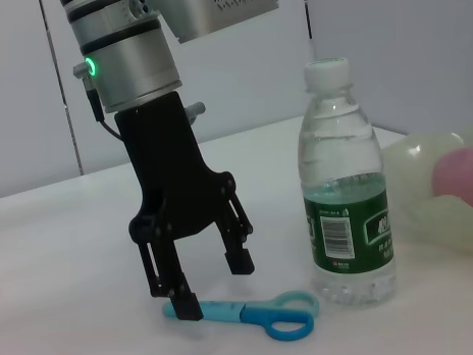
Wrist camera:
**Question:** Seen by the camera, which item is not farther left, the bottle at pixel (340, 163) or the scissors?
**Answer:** The bottle

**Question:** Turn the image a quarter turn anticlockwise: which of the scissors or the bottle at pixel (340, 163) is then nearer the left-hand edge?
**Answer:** The bottle

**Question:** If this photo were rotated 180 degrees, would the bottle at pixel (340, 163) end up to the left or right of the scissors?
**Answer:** Left

